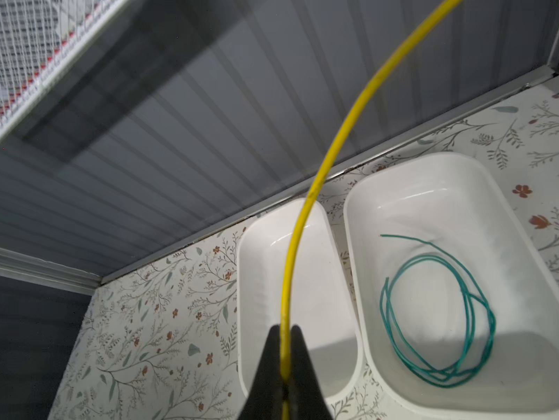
the spot at (135,268) or the spot at (325,113) nearer to camera

the spot at (325,113)

Which is nearer in depth, the spot at (124,133) or the spot at (545,154)?

the spot at (545,154)

Looking from the camera, how much further away is the spot at (160,376) than the spot at (551,190) in cm?

about 19.2 cm

How far away from the viewer does the spot at (517,100) sit in cm?

about 32.2 cm

